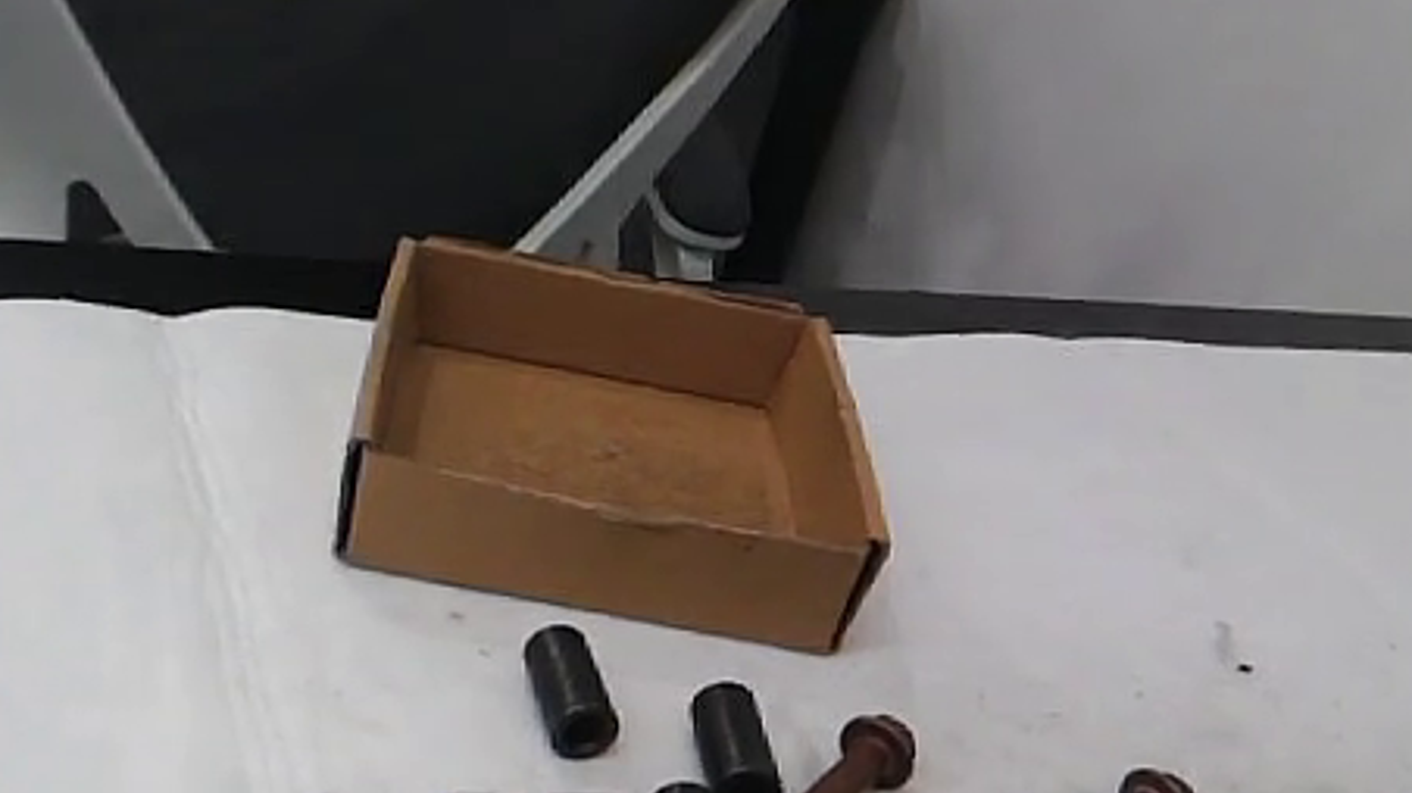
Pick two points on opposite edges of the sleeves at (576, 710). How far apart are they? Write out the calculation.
Physical size ≈ 3.7 cm
Opposite edges: (543, 628), (594, 756)
Size in pixels = √((594 - 543)² + (756 - 628)²) = 138 px
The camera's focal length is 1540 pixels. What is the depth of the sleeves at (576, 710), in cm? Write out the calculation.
Depth = focal length × physical size / size in pixels = 1540 × 3.7 / 138 = 41.3 cm
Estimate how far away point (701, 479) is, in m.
0.523
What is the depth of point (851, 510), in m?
0.454
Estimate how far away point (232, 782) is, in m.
0.358
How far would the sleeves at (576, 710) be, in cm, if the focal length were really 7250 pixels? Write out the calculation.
Depth = focal length × physical size / size in pixels = 7250 × 3.7 / 138 = 194.4 cm
